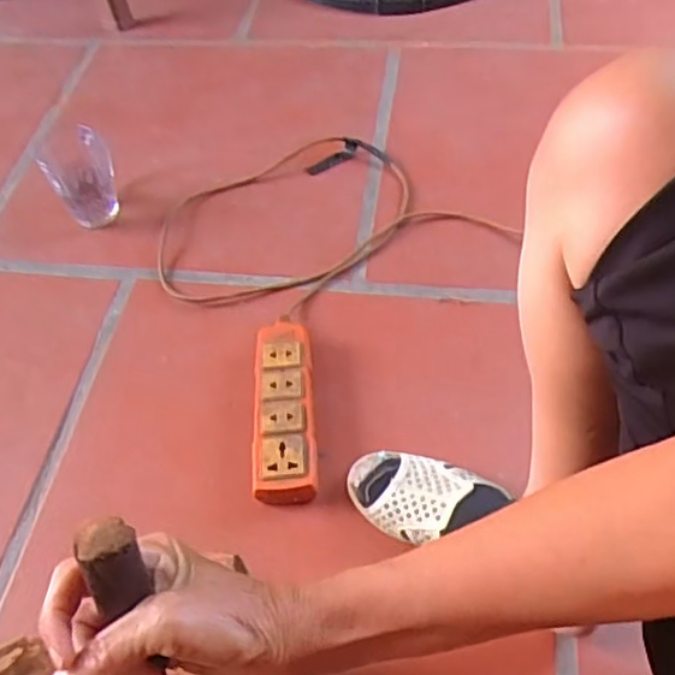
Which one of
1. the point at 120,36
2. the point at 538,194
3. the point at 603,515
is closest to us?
the point at 603,515

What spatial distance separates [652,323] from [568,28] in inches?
39.72

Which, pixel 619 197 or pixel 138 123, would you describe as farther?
pixel 138 123

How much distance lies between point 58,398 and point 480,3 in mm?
982

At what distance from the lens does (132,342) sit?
833 millimetres

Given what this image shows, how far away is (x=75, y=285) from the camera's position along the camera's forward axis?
90.7 centimetres

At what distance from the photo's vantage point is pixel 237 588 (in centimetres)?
34.3

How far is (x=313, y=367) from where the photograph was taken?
2.540ft

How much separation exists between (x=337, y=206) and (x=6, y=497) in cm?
53.5

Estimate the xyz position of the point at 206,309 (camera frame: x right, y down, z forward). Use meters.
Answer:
(-0.157, -0.033, 0.859)

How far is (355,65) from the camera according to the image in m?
1.142

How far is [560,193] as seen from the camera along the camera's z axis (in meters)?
0.368

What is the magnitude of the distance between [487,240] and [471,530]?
599 mm

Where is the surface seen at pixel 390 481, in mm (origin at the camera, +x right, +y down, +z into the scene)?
(49, 135, 671)

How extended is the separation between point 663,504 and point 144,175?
86.2 centimetres

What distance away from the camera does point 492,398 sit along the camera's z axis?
0.780 m

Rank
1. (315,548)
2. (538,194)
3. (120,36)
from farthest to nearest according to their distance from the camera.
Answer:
(120,36)
(315,548)
(538,194)

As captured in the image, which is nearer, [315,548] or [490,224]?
[315,548]

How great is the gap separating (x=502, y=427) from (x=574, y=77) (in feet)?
2.092

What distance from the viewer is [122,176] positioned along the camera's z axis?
1.001 metres

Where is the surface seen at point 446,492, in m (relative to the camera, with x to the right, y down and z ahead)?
(0.099, 0.140, 0.647)

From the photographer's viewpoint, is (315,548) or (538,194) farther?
(315,548)

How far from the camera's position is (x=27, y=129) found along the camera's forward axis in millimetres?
1150
